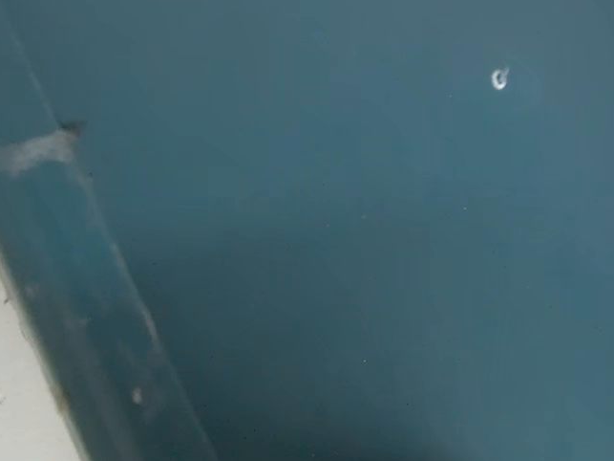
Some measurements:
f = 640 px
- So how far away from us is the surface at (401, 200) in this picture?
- 11.4 cm
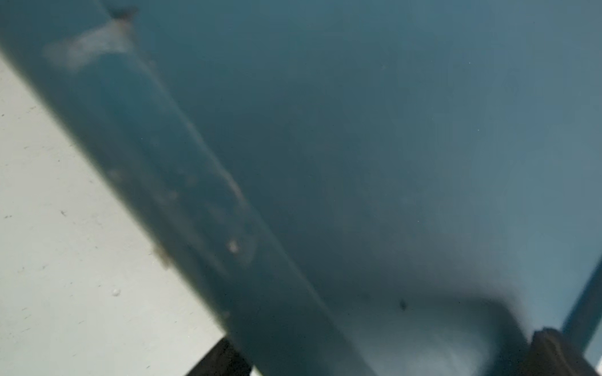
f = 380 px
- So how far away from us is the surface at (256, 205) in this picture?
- 8.1 cm
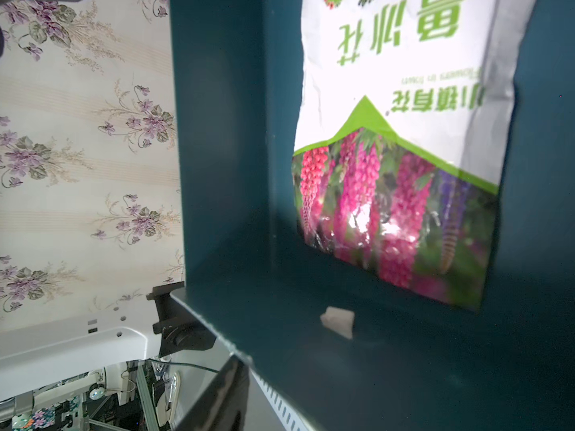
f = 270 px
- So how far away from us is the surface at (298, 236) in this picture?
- 15.8 cm
